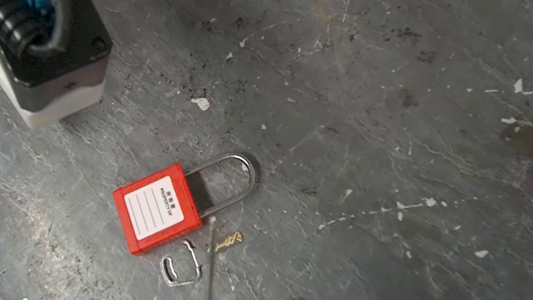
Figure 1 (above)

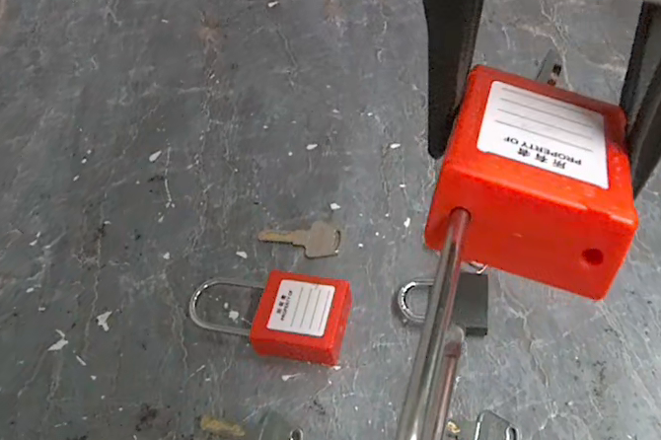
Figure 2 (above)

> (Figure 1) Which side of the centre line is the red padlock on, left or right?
Left
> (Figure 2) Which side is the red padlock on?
Right
